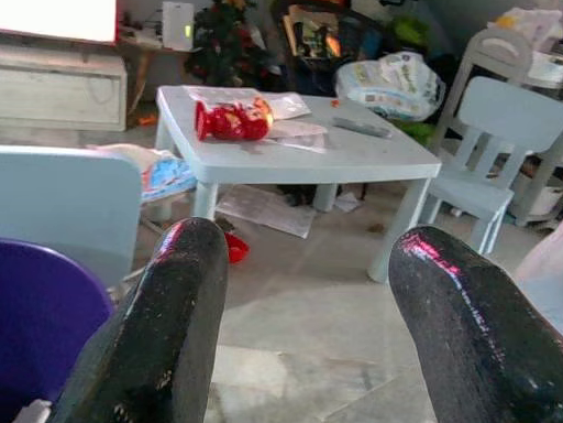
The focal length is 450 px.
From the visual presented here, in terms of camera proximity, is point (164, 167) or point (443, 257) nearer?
point (443, 257)

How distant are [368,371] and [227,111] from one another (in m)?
0.72

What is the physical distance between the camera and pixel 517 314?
0.07 m

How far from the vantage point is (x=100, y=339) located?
6.3 centimetres

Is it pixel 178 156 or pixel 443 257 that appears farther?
pixel 178 156

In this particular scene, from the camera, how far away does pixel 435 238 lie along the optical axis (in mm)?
90

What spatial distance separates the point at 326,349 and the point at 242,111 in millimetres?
630

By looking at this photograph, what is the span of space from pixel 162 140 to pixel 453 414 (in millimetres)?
1303

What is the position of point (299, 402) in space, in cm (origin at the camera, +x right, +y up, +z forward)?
(4.1, -42.8, 100.1)

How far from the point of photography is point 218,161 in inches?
37.27

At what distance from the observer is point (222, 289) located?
0.314ft

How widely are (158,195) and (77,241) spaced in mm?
395

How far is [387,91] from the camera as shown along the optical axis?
1.65 m

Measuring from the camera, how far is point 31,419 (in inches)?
20.03

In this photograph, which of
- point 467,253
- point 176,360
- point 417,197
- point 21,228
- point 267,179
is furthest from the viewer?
point 417,197

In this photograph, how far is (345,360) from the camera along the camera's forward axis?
1127mm

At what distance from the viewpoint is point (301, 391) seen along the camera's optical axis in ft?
3.36

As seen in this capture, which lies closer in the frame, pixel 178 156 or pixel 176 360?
pixel 176 360

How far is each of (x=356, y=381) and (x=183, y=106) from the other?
820 mm

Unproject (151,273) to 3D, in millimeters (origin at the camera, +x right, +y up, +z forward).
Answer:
(-21, -10, 73)

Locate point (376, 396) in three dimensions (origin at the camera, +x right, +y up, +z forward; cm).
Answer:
(22.6, -43.6, 105.8)

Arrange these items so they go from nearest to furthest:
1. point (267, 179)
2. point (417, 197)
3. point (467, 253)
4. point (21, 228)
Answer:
point (467, 253), point (21, 228), point (267, 179), point (417, 197)
